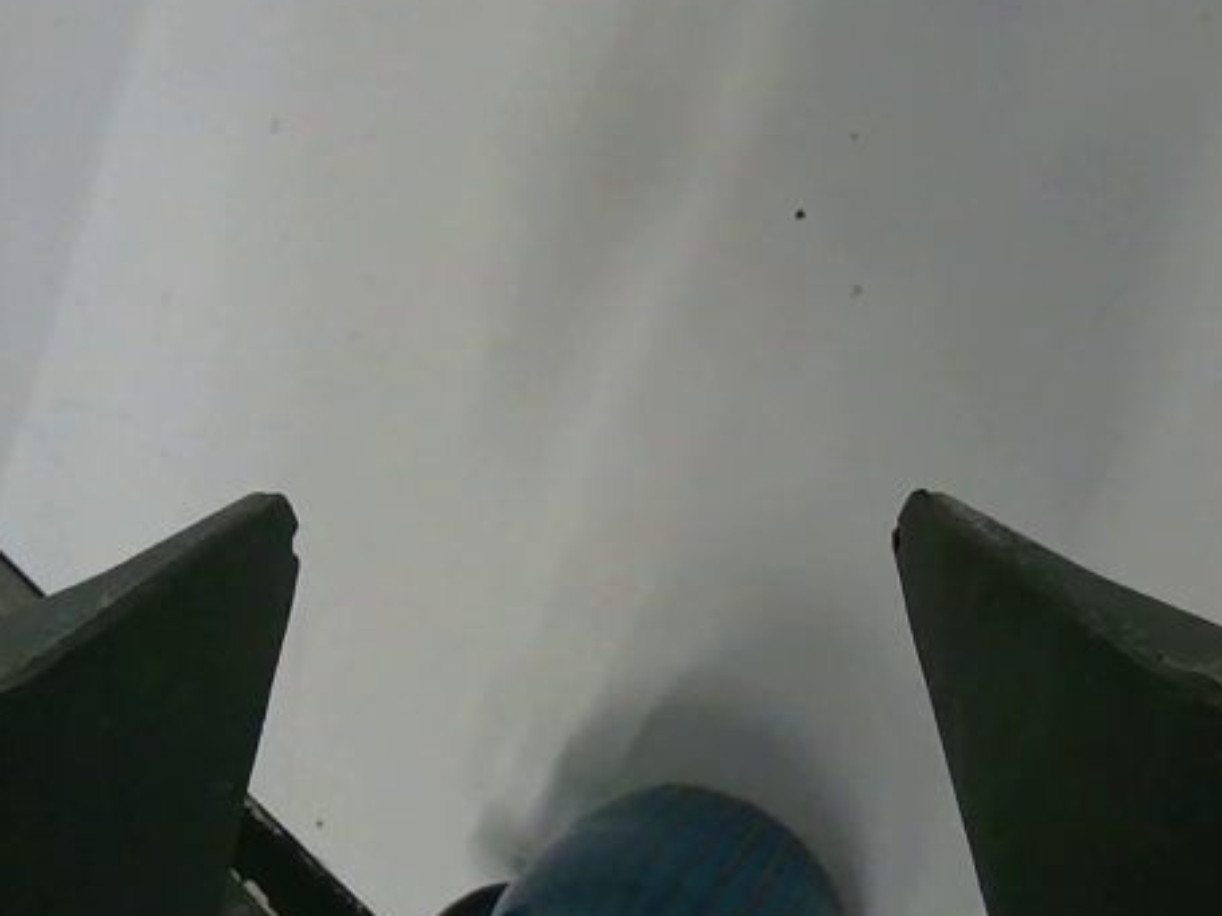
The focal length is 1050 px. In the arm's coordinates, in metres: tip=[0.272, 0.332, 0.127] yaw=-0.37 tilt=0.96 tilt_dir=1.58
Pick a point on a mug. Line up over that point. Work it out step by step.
Mug: at (683, 903)
Spot straight below the gripper: (814, 459)
Gap right in the image ~ -0.015 m
Gap up in the image ~ -0.089 m
Image right, in the arm's axes = (cos(yaw), sin(yaw)) = (cos(-0.37), sin(-0.37)) = (0.932, -0.362)
Image up, in the arm's axes = (-sin(yaw), cos(yaw)) = (0.362, 0.932)
Move = gap right * image right + gap up * image up = -0.015 * (0.932, -0.362) + (-0.089) * (0.362, 0.932) = (-0.046, -0.078) m
Goal = tip + move = (0.272, 0.332) + (-0.046, -0.078) = (0.226, 0.254) m
Length of the move = sqrt((-0.046)**2 + (-0.078)**2) = 0.091 m
Lined up before moving (within 0.02 m)? 0.091 >= 0.02, so no
